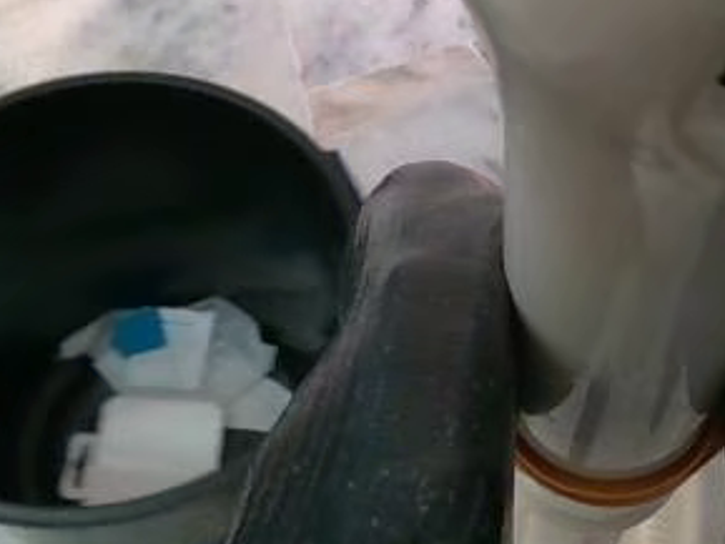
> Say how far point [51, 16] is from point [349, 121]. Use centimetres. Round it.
Approximately 31 centimetres.
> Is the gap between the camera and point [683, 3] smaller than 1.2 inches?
no
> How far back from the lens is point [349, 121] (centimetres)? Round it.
The depth is 102 centimetres.
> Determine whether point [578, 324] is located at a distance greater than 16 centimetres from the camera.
no
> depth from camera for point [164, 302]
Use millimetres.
It's roughly 865 millimetres from the lens.
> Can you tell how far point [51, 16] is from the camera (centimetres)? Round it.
Approximately 106 centimetres.
